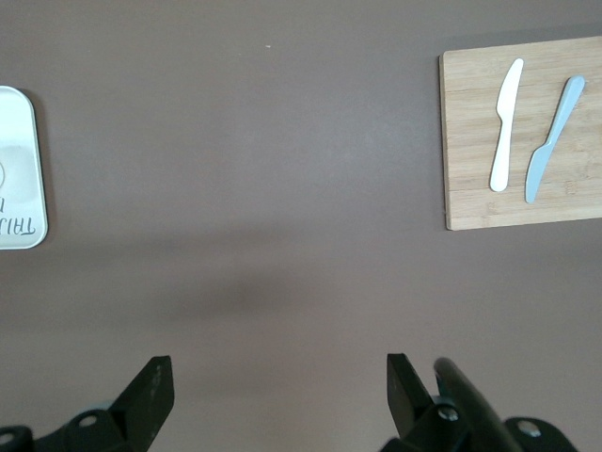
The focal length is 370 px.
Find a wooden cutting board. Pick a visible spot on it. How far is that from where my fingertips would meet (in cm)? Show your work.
Where the fingertips would meet: pixel (279, 360), depth ≈ 16.4 cm
Wooden cutting board: pixel (473, 74), depth ≈ 47.4 cm
Forward = object depth - fingertip depth = 47.4 - 16.4 = 31.0 cm
Right of the fingertips ≈ 23.4 cm
Down from the fingertips ≈ -26.0 cm
Total distance = sqrt(forward^2 + right^2 + down^2) = sqrt(31.0^2 + 23.4^2 + (-26.0)^2) = 46.7 cm
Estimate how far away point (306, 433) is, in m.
0.554
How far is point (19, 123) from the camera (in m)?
0.492
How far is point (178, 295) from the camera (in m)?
0.527
